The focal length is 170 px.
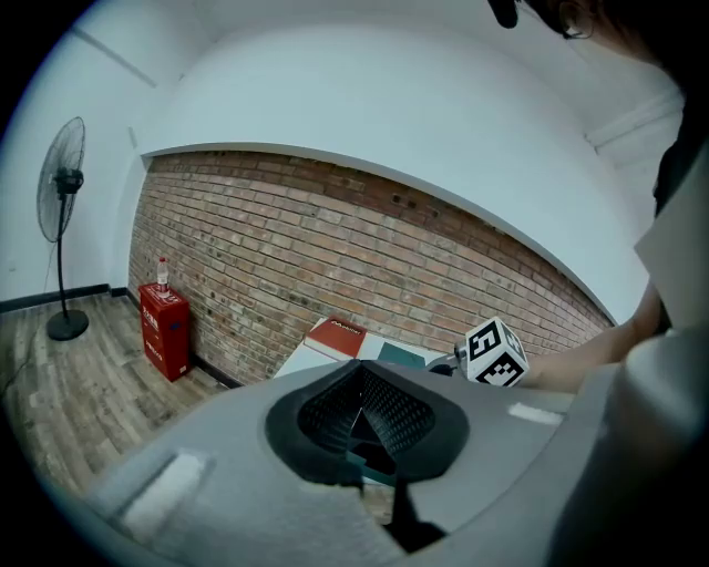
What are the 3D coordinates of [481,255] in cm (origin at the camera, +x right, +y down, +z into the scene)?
(61.0, -12.6, 69.8)

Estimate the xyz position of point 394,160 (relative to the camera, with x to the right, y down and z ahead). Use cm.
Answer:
(14.9, -46.2, 54.7)

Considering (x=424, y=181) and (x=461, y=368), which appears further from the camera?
(x=424, y=181)

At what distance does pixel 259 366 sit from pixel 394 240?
99.4cm

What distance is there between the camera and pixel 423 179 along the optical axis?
55.0cm

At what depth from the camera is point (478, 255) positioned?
699 mm

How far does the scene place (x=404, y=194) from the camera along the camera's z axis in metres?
0.692

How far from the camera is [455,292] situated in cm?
72.3

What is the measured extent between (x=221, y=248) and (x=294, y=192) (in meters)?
0.513

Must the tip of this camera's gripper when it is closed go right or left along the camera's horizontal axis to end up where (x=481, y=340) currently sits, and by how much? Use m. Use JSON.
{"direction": "right", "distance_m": 0.169}

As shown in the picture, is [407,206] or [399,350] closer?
[399,350]

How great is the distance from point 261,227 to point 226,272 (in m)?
0.328

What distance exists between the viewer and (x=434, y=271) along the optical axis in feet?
2.362

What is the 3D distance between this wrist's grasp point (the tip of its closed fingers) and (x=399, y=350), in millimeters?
470

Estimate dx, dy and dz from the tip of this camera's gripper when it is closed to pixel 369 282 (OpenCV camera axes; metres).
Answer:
(0.053, -0.046, 0.629)

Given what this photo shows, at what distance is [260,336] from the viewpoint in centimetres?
80.2

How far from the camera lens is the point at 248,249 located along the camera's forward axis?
2.485 feet

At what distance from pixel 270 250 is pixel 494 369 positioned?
0.869 meters

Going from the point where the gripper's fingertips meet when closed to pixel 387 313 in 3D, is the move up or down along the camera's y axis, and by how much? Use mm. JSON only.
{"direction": "down", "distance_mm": 97}

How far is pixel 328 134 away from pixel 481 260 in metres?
0.891

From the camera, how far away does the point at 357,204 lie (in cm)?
70.9

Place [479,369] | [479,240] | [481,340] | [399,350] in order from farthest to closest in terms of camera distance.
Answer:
[479,240], [399,350], [481,340], [479,369]

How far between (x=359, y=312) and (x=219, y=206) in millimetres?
970

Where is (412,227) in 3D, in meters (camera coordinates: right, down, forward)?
(0.254, -0.240, 0.707)

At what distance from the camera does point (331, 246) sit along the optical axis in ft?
2.406

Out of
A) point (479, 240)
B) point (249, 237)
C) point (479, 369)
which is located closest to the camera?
point (479, 369)
